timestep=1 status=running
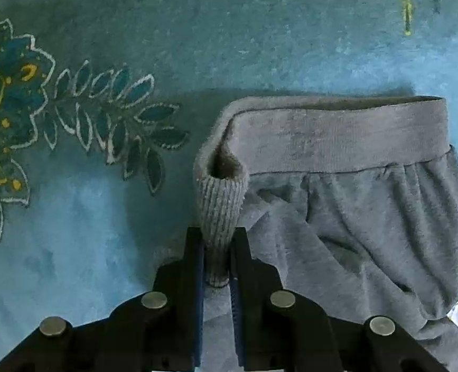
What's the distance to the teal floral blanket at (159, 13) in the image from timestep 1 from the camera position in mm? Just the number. 179
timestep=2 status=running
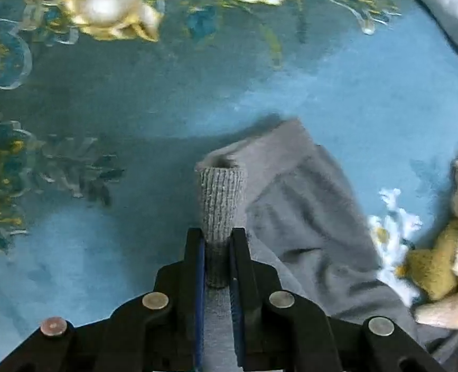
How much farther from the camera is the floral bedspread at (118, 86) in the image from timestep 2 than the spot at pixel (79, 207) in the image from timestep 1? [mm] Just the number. 103
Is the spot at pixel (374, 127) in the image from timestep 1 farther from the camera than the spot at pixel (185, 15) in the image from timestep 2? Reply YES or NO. NO
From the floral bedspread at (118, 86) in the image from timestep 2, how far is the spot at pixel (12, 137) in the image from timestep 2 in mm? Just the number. 120
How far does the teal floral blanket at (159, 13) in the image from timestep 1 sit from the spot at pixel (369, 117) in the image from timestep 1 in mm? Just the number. 150
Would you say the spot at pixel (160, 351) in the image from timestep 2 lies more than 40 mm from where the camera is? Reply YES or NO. YES
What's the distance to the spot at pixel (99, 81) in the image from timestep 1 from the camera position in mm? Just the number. 179
